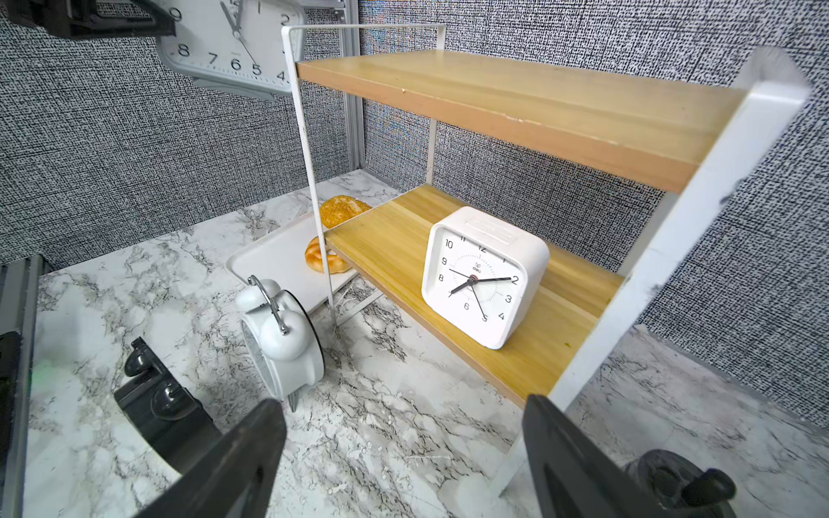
- the small white square clock fingertip range: 15.3 cm
